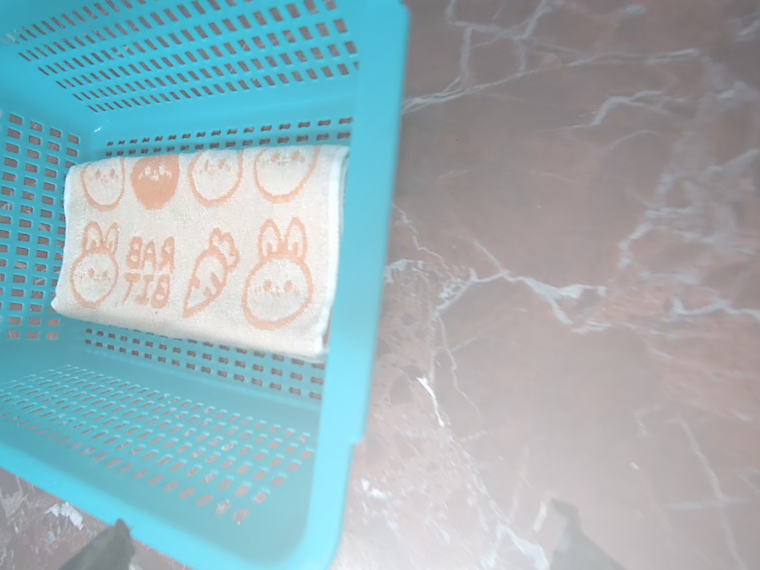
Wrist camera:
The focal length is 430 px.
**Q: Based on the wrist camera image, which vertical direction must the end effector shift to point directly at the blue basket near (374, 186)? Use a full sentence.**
From the wrist cam's viewpoint, getting the tool on the blue basket near (374, 186) means going up.

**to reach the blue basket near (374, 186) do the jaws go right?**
yes

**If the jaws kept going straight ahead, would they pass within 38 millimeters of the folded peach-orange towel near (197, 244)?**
no

